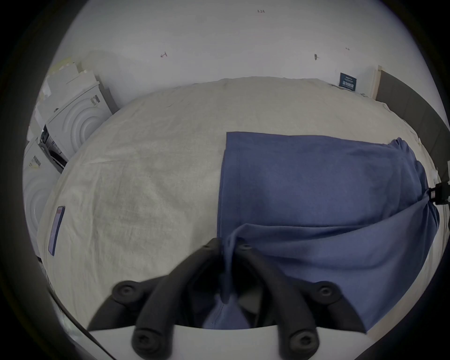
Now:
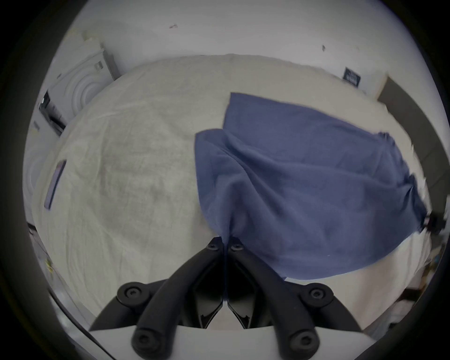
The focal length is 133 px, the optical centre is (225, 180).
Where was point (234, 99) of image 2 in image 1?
[232, 141]
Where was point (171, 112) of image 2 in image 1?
[159, 165]
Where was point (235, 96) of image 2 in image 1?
[233, 137]
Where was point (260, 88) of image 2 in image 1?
[260, 119]
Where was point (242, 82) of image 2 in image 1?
[239, 114]
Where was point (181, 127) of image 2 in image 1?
[170, 188]
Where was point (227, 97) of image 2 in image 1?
[223, 139]
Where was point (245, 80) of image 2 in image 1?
[242, 112]
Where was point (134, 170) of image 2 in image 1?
[124, 243]
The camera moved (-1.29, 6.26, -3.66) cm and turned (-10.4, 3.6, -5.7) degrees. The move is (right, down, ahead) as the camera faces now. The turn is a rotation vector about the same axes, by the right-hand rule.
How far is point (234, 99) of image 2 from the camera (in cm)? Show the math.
Match in image 1: (232, 141)
Lens distortion: too large to triangulate
Depth by eye ≈ 23.6 cm
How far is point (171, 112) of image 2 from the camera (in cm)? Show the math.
Match in image 1: (159, 165)
Lens distortion: too large to triangulate
Depth by eye ≈ 23.1 cm
